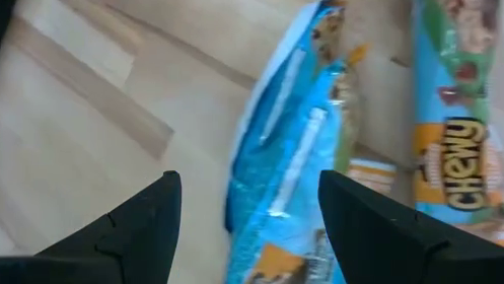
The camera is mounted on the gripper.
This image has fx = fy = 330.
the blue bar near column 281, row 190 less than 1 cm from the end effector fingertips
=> No.
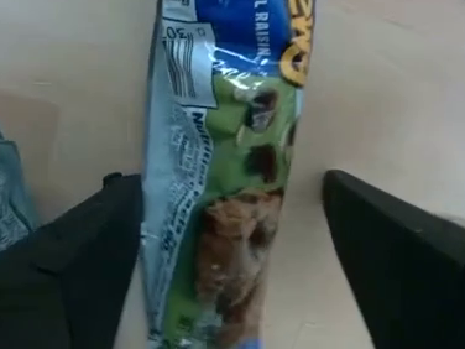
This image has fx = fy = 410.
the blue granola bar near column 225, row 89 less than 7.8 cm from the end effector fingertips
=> Yes.
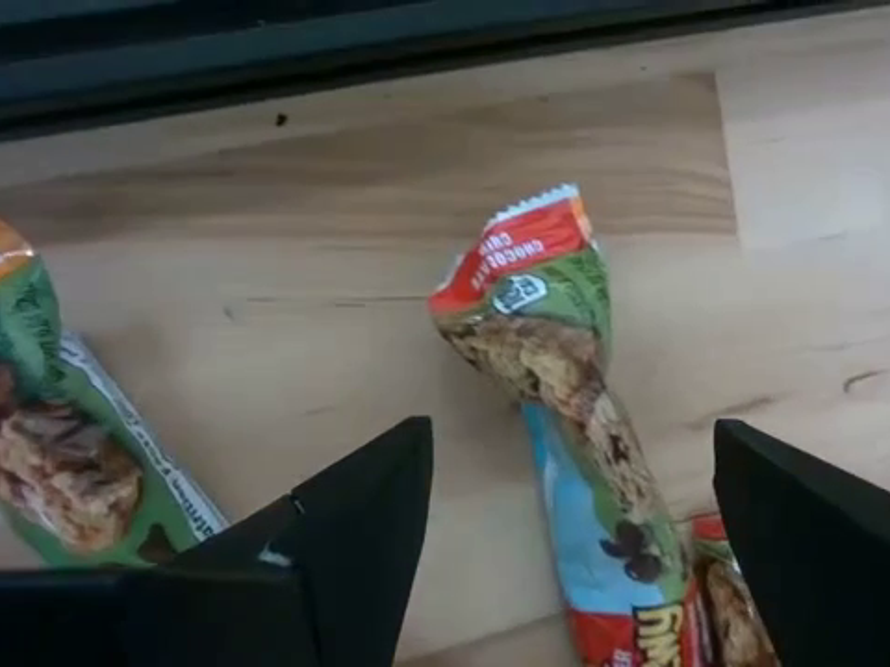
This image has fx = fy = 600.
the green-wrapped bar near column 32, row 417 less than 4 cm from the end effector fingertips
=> No.
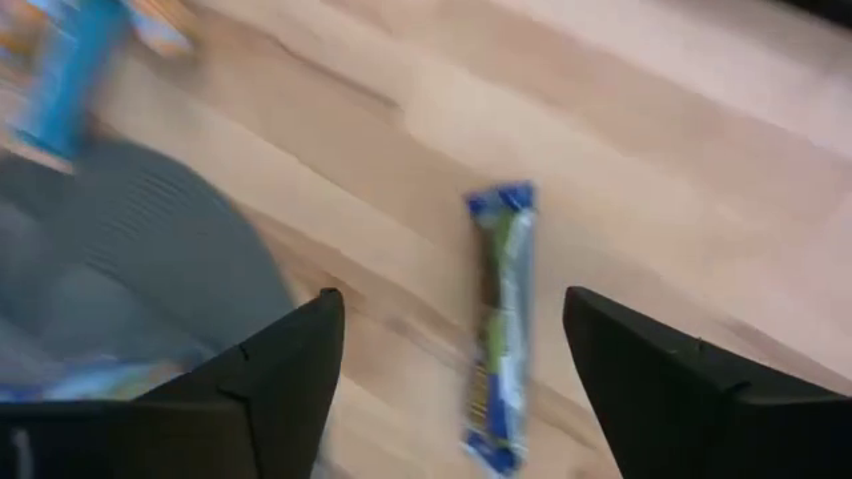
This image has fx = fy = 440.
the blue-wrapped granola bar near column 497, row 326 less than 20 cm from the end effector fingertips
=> Yes.
